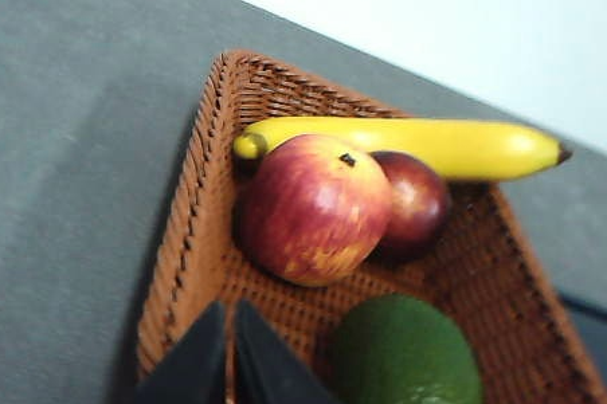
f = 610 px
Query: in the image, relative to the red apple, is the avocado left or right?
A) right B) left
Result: A
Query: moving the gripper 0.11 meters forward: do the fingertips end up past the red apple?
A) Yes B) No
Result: B
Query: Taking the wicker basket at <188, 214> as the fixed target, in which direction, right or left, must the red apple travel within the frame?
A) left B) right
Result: A
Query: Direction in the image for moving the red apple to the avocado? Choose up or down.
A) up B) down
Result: B
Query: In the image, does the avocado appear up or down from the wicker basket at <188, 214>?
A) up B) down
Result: B
